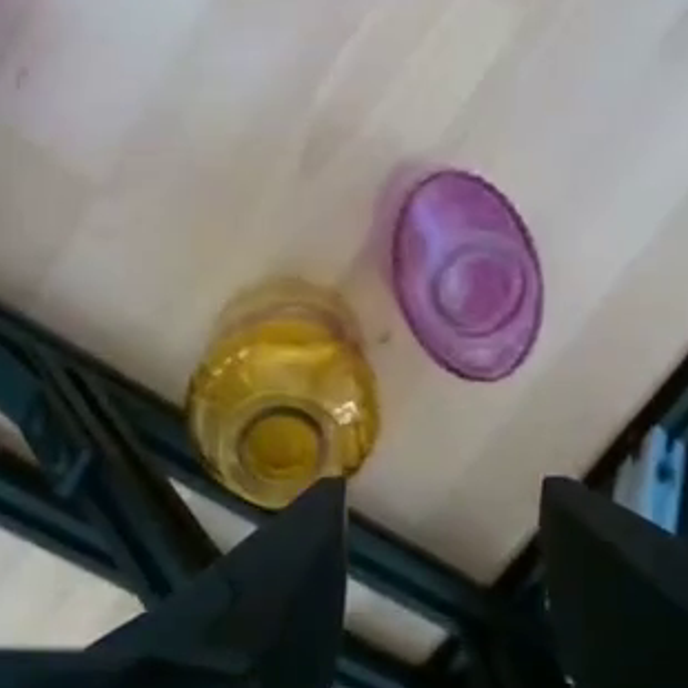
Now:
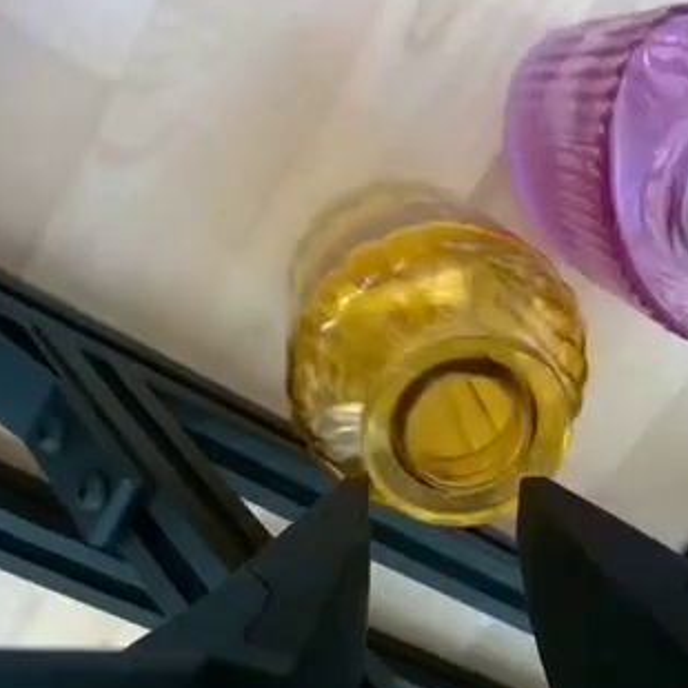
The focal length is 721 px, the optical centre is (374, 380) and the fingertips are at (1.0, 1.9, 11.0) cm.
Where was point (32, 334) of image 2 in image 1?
[29, 353]
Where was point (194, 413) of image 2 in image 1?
[141, 416]
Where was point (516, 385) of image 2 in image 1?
[313, 424]
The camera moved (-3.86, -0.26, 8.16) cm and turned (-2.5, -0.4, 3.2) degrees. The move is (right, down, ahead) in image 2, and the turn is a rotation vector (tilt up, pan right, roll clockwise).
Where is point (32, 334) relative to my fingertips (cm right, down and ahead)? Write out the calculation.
Match in image 1: (29, 353)
Lens distortion: small
Without the rotation = (29, 353) rotated by (2.5, 0.4, -3.2) degrees = (33, 341)
Parallax in y = 341 - 334 = 7 px, too small to triangulate
Estimated depth: about 18.4 cm
Right of the camera = (x - centre x) * depth / focal length = (32 - 374) * 18.4 / 721 = -8.7 cm
Down from the camera = (y - centre y) * depth / focal length = (334 - 380) * 18.4 / 721 = -1.2 cm
From the fingertips = (right, down, depth) - fingertips = (-8.7, -1.2, 18.4) - (1.0, 1.9, 11.0) = (-9.7, -3.1, 7.4) cm
Between the fingers? no
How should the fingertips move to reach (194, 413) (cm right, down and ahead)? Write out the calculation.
Match in image 1: (141, 416)
Lens distortion: small
Without the rotation = (141, 416) rotated by (2.5, 0.4, -3.2) degrees = (148, 397)
Parallax in x = 148 - 194 = -46 px
Pixels from centre = 148 - 374 = -226 px
Depth = (focal length * move right - pixels from centre * move ahead) / parallax = (721 * (-3.86) - (-226) * 8.16) / (-46) = (-2783.06 - (-1844.16)) / (-46) = -938.9 / (-46) = 20.4 cm
Right of the camera = (x - centre x) * depth / focal length = (194 - 374) * 20.4 / 721 = -5.1 cm
Down from the camera = (y - centre y) * depth / focal length = (413 - 380) * 20.4 / 721 = 0.9 cm
From the fingertips = (right, down, depth) - fingertips = (-5.1, 0.9, 20.4) - (1.0, 1.9, 11.0) = (-6.1, -1.0, 9.4) cm
Between the fingers? no
